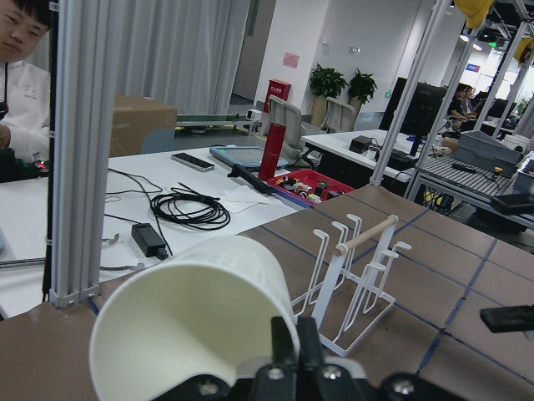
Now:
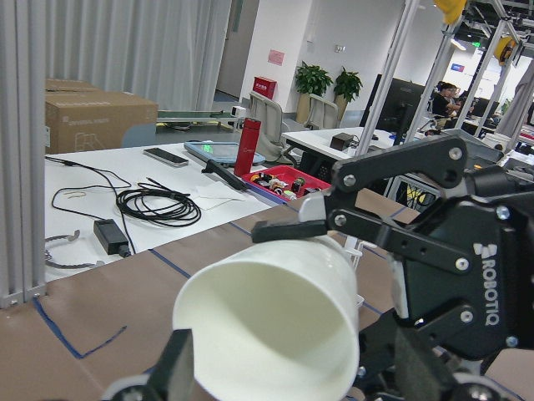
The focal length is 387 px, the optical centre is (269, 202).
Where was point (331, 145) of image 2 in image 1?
[350, 148]
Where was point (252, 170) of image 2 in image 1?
[276, 174]
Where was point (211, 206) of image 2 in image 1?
[239, 210]
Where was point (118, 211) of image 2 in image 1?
[152, 215]
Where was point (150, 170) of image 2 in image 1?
[180, 175]
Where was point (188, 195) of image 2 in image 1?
[217, 200]
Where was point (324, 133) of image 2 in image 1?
[343, 136]
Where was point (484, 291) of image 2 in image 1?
moved
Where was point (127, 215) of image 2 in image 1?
[161, 219]
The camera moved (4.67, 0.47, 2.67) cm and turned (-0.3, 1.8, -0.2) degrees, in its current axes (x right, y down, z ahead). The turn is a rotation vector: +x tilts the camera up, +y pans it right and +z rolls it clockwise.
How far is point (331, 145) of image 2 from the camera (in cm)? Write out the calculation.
Match in image 1: (350, 148)
Lens distortion: small
With the camera's turn undone = (350, 148) rotated by (0.3, -1.8, 0.2) degrees = (338, 147)
Shift in x = 338 - 331 = 7 px, too small to triangulate
Estimated depth: about 224.3 cm
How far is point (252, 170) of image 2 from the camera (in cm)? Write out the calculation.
Match in image 1: (276, 174)
Lens distortion: small
With the camera's turn undone = (276, 174) rotated by (0.3, -1.8, 0.2) degrees = (264, 172)
Shift in x = 264 - 252 = 12 px
Pixels from centre = 264 - 269 = -5 px
Depth = (focal length * move right - pixels from centre * move ahead) / shift = (387 * 4.67 - (-5) * 2.67) / 12 = (1807.29 - (-13.35)) / 12 = 1820.64 / 12 = 151.7 cm
